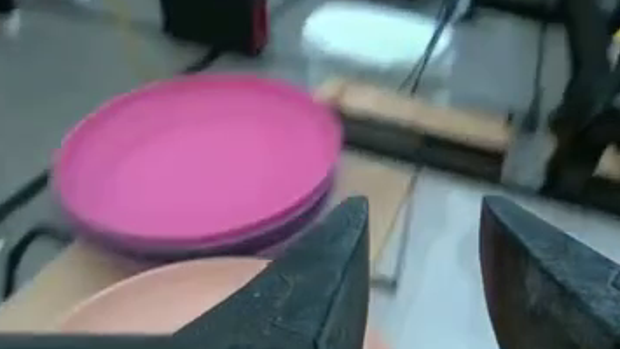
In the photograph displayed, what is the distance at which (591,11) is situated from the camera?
615 millimetres

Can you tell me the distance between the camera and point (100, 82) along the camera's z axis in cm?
250.6

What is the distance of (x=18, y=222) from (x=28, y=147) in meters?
0.396

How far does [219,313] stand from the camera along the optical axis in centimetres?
6.8

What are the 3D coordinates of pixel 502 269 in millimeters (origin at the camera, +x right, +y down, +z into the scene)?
(31, 15, 90)

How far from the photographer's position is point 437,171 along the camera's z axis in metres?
0.722

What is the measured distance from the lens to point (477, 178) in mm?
711

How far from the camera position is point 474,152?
73.7cm

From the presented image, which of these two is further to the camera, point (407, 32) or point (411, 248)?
point (407, 32)

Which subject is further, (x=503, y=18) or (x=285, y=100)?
(x=503, y=18)

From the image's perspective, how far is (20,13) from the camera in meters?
3.039

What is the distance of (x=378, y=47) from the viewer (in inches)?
59.30

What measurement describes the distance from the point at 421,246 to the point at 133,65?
2306mm

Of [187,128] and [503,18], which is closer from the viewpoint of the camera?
[187,128]

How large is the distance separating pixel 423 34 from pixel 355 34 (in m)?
0.198

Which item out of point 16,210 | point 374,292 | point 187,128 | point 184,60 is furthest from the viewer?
point 184,60

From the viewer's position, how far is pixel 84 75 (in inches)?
100.60

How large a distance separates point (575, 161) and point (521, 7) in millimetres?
380

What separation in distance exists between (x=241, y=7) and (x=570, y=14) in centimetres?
210.6

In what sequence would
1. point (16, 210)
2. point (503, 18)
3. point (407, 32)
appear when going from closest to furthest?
point (503, 18) → point (407, 32) → point (16, 210)

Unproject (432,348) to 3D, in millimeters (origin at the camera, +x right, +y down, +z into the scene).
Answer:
(112, 157, 513)

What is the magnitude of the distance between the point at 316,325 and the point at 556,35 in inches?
37.58

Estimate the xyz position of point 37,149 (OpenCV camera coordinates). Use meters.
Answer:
(-0.960, -0.095, 2.119)
